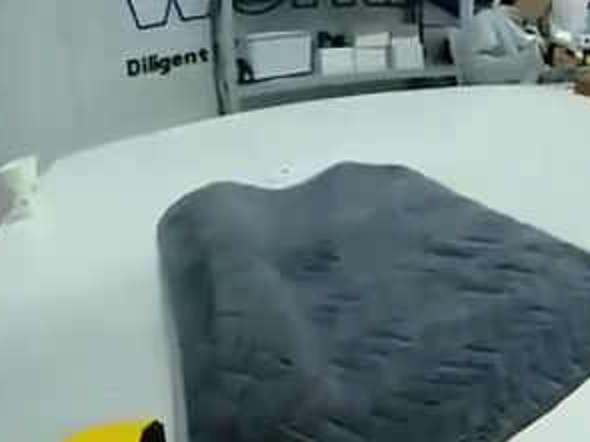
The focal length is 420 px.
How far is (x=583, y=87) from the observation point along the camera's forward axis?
1.154 meters

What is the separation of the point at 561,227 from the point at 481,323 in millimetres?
198

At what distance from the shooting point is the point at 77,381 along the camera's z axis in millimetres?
252

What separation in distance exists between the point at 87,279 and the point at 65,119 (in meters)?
2.421

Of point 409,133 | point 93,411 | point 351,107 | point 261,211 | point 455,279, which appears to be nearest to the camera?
point 93,411

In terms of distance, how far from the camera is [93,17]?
86.56 inches

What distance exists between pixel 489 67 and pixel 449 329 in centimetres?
158.8

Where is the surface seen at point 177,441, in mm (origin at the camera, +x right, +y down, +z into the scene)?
(-70, 115, 202)

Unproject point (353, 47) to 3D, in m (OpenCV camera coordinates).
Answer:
(0.328, -1.119, 2.555)

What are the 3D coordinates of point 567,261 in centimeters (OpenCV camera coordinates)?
(20.4, 3.0, 27.2)

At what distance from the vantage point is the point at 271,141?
77.2 centimetres

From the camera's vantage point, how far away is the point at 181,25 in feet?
7.976

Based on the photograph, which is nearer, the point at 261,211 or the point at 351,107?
the point at 261,211

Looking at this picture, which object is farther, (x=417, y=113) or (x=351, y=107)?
(x=351, y=107)

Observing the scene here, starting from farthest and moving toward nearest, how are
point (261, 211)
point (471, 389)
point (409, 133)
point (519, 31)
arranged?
point (519, 31), point (409, 133), point (261, 211), point (471, 389)

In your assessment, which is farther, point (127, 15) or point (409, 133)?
point (127, 15)

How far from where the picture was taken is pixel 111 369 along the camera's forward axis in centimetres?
26.1

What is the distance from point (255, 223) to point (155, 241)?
0.459ft

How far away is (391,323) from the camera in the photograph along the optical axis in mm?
244

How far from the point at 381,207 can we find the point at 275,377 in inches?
9.66

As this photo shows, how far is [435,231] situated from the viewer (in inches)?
13.57

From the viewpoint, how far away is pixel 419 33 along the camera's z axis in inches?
107.81

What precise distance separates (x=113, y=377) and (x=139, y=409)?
40 millimetres
